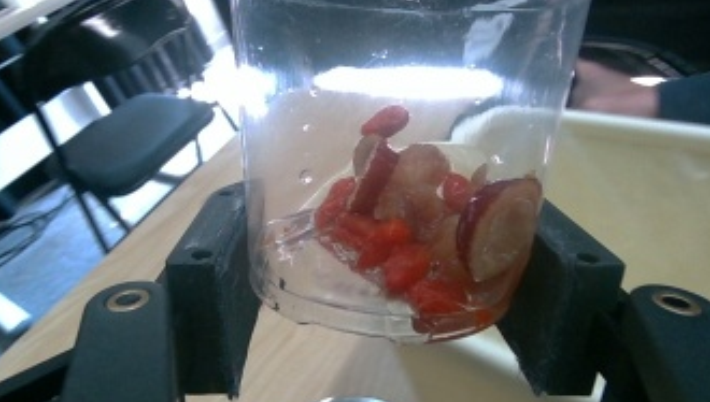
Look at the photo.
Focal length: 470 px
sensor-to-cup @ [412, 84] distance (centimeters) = 6.7
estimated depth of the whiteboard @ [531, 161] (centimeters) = Not in this picture.
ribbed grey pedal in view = False.
